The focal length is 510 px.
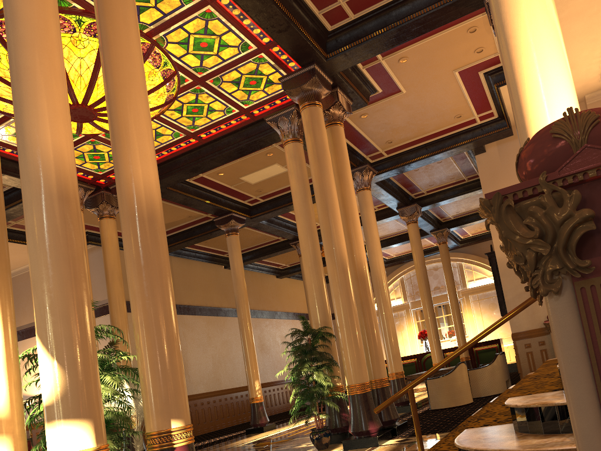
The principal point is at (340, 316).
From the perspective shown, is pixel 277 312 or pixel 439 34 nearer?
pixel 439 34

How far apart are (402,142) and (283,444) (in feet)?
24.2

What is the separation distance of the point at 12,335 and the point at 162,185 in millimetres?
8172

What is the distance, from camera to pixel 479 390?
38.4 feet

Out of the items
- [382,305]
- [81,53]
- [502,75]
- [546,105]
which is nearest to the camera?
[546,105]

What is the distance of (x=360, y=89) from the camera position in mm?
9098

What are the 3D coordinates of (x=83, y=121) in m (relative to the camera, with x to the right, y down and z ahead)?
(-3.96, -2.96, 7.76)

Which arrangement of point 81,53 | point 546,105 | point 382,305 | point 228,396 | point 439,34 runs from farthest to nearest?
point 228,396
point 382,305
point 439,34
point 81,53
point 546,105

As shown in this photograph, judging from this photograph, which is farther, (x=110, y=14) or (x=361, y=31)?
(x=361, y=31)

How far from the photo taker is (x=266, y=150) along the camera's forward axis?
11.2m

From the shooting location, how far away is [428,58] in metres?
8.86

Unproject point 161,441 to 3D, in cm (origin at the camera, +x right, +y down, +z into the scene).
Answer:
(-137, 97, 395)

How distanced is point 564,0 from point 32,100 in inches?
321

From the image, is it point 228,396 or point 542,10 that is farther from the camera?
point 228,396

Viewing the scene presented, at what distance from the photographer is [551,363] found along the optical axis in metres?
6.02

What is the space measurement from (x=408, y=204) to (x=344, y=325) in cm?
943

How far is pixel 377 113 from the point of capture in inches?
411

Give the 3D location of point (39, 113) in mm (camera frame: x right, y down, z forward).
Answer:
(-2074, -1381, 3476)

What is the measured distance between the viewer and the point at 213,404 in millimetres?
17487

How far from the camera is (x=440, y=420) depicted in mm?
9011

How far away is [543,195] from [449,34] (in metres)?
8.49

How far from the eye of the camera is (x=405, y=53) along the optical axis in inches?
338

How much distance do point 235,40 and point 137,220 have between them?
468cm
